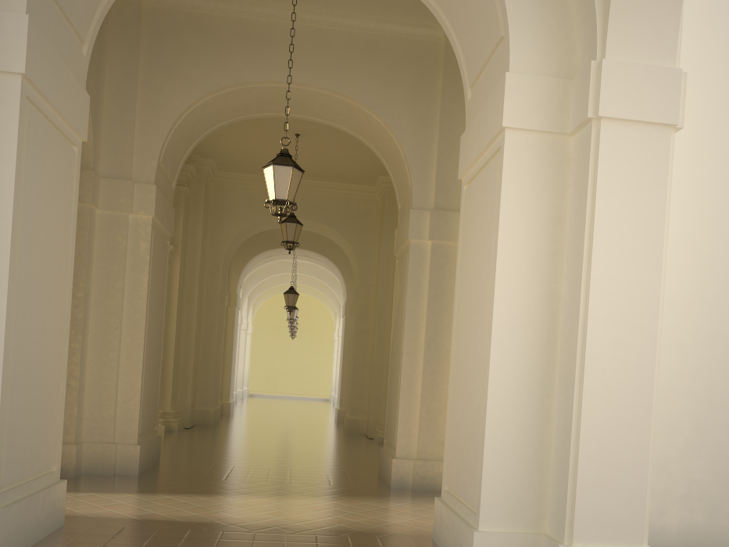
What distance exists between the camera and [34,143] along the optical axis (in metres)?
5.50

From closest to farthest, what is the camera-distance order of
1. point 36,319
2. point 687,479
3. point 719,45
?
point 36,319, point 687,479, point 719,45

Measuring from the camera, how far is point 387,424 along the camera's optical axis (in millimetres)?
10697

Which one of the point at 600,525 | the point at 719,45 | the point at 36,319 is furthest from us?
the point at 719,45

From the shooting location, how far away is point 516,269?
17.8 ft

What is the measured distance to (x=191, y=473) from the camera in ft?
31.6

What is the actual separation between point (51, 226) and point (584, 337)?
441 centimetres

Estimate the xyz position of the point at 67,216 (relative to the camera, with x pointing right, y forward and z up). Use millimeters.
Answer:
(-2637, 6266, 488)

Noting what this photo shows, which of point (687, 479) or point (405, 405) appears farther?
point (405, 405)

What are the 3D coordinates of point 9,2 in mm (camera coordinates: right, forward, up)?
(-2549, 5315, 1917)

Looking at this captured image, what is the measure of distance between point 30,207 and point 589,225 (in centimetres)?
424

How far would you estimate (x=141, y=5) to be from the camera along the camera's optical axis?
9974 mm

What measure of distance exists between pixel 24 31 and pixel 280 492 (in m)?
5.71

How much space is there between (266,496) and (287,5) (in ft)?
21.9

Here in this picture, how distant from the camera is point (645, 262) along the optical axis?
16.8ft

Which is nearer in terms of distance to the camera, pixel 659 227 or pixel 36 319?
pixel 659 227

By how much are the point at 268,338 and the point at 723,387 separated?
127 ft

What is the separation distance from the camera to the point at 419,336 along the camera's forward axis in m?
9.81

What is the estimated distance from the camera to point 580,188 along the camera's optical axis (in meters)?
5.32

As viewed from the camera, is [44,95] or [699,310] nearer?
[44,95]

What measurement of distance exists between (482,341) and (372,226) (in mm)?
13260

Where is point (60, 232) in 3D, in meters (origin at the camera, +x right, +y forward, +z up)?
(-2.63, 6.09, 0.34)

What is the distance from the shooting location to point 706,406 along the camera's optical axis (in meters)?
6.87
